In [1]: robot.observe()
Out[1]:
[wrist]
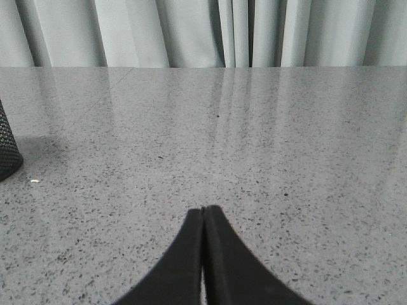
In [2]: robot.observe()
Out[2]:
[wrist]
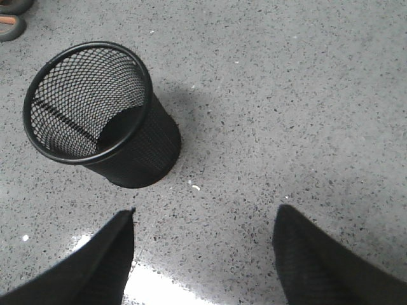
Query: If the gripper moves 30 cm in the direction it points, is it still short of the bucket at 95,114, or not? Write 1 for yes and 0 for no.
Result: 0
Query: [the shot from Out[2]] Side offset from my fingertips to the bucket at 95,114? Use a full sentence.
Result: The left-right offset of the bucket at 95,114 with respect to the end effector is 9.7 cm left.
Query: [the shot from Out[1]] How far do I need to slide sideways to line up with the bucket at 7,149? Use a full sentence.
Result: Taken left-right from the claw, the bucket at 7,149 is located 17.5 cm left.
